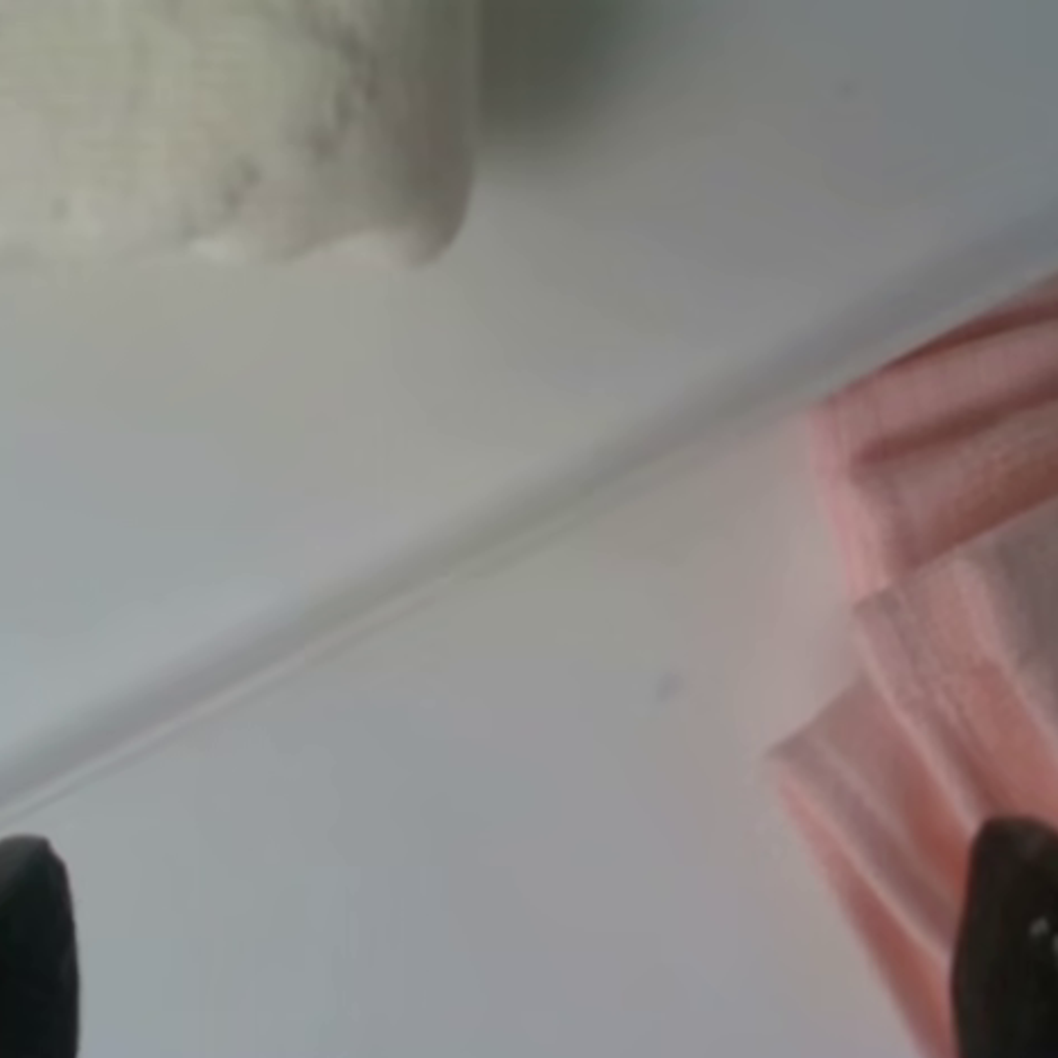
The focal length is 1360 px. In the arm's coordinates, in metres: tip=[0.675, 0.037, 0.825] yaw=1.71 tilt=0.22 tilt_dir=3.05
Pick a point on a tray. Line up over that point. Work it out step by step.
Tray: pixel (179, 522)
Spot straight below the gripper: (451, 631)
Gap right in the picture ≈ -0.040 m
Gap up in the picture ≈ 0.020 m
Picture right, in the arm's axes = (cos(yaw), sin(yaw)) = (cos(1.71), sin(1.71)) = (-0.139, 0.990)
Picture up, in the arm's axes = (-sin(yaw), cos(yaw)) = (-0.990, -0.139)
Move = gap right × picture right + gap up × picture up = -0.040 × (-0.139, 0.990) + 0.020 × (-0.990, -0.139) = (-0.014, -0.042) m
Goal = tip + move = (0.675, 0.037) + (-0.014, -0.042) = (0.661, -0.005) m
Distance to move = √((-0.014)² + (-0.042)²) = 0.044 m
Lined up to begin with (within 0.02 m)? 0.044 ≥ 0.02, so no
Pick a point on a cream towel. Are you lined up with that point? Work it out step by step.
Cream towel: pixel (89, 134)
Spot straight below the gripper: (451, 631)
Gap right in the picture ≈ -0.034 m
Gap up in the picture ≈ 0.065 m
Picture right, in the arm's axes = (cos(yaw), sin(yaw)) = (cos(1.71), sin(1.71)) = (-0.139, 0.990)
Picture up, in the arm's axes = (-sin(yaw), cos(yaw)) = (-0.990, -0.139)
Move = gap right × picture right + gap up × picture up = -0.034 × (-0.139, 0.990) + 0.065 × (-0.990, -0.139) = (-0.060, -0.043) m
Goal = tip + move = (0.675, 0.037) + (-0.060, -0.043) = (0.615, -0.006) m
Distance to move = √((-0.060)² + (-0.043)²) = 0.074 m
Lined up (within 0.02 m)? 0.074 ≥ 0.02, so no
